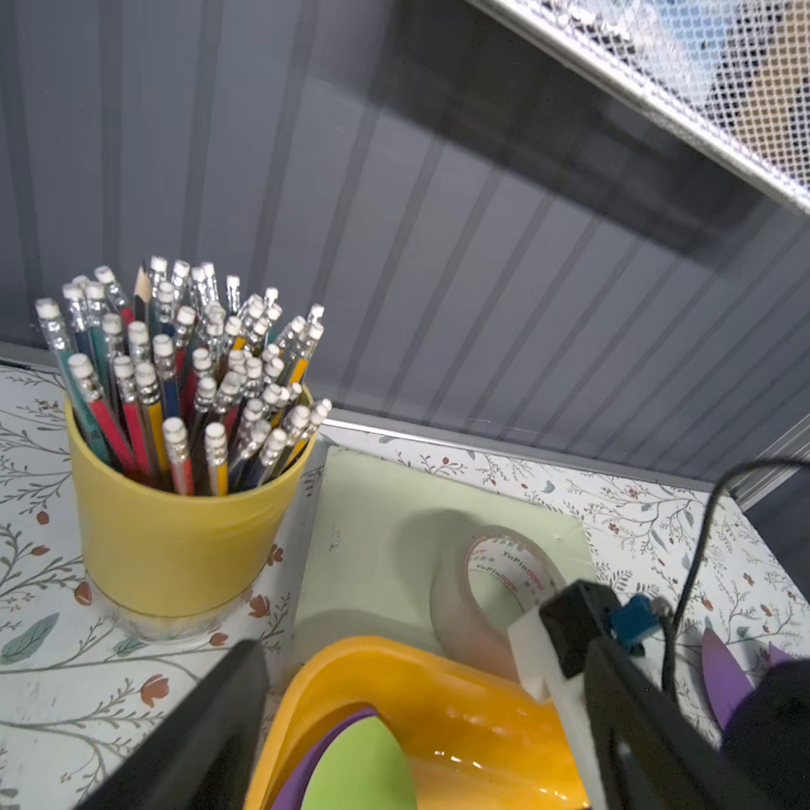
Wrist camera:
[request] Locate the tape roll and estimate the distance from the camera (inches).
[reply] (x=491, y=582), 14.8 inches
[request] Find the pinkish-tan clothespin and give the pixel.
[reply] not visible
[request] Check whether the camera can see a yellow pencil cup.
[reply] yes
